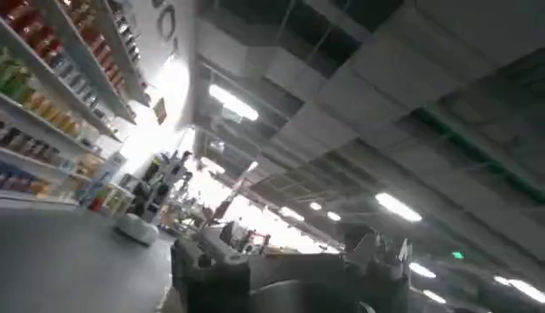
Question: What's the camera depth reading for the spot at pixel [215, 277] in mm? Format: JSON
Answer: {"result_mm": 123}

